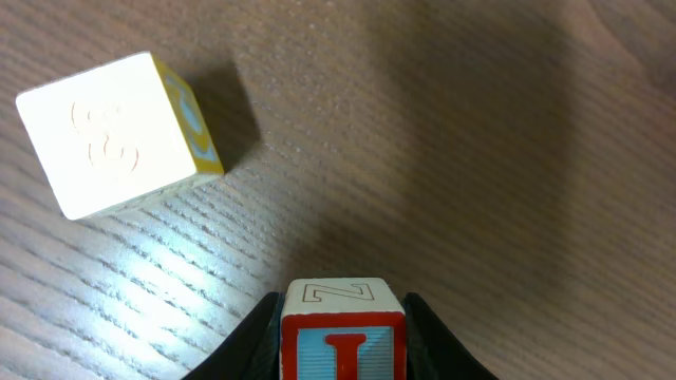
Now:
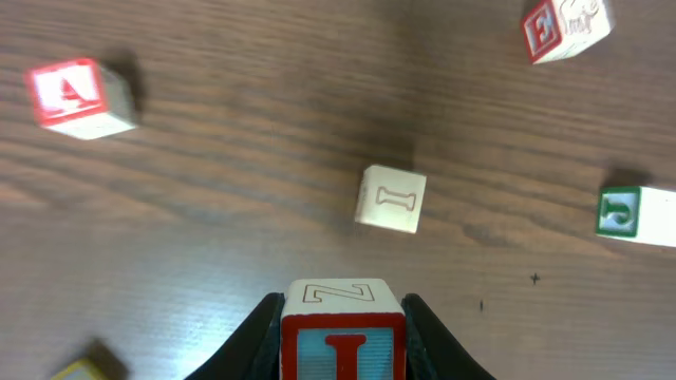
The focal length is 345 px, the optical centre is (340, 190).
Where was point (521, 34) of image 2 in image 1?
out of view
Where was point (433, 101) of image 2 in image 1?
out of view
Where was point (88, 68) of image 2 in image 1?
out of view
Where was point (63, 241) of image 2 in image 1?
out of view
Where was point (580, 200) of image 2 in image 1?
out of view
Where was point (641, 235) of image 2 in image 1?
out of view
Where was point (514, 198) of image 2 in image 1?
out of view
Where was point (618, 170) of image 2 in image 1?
out of view
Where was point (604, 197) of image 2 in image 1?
out of view
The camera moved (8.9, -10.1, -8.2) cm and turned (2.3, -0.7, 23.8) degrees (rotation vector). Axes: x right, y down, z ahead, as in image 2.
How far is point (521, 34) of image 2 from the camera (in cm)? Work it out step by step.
In image 1: out of view, so can't triangulate
Depth by eye ~ 22.0 cm
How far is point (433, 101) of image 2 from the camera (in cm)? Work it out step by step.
In image 1: out of view, so can't triangulate
Depth by eye ~ 21.3 cm
